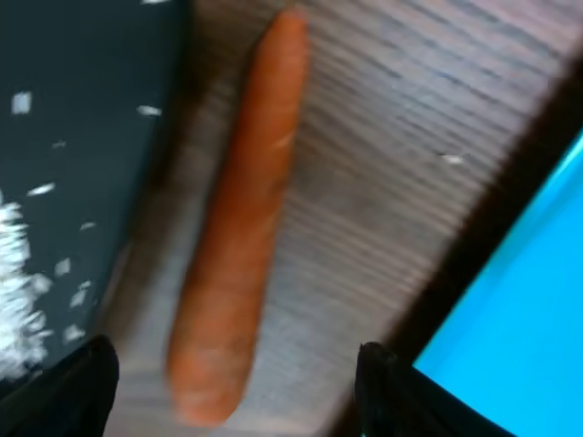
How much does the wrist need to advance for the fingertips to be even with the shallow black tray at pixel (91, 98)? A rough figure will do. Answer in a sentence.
The forward offset of the shallow black tray at pixel (91, 98) from the gripper's fingertips along the tool axis is 6 centimetres.
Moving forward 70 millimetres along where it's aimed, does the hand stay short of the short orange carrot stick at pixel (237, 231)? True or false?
False
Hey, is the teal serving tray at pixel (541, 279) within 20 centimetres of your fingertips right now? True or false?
True
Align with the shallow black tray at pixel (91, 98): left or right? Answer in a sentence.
Relative to the gripper, the shallow black tray at pixel (91, 98) is on the left.
